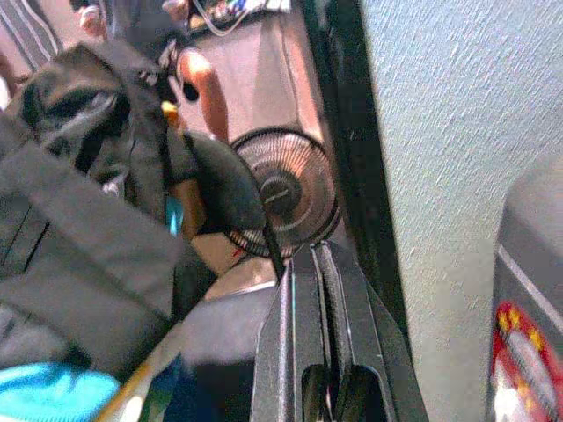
Input: Range to the point at x=230, y=162, in metres? Return JSON.
Output: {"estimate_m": 0.598}
Input: Range to the point at x=131, y=319, in metres? Return JSON.
Output: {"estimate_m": 0.272}
Input: Range to the point at x=37, y=299, in metres? Return JSON.
Output: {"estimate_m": 0.268}
Input: Range to the point at x=137, y=225, in metres? Return JSON.
Output: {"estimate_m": 0.303}
Input: Range to the point at x=441, y=171, in metres? Return JSON.
Output: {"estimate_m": 0.344}
Input: Range to the point at x=390, y=258, in metres? Return JSON.
Output: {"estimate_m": 0.389}
Input: What's the distance from my viewpoint to the point at x=217, y=195, in metres? Return JSON.
Output: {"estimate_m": 0.612}
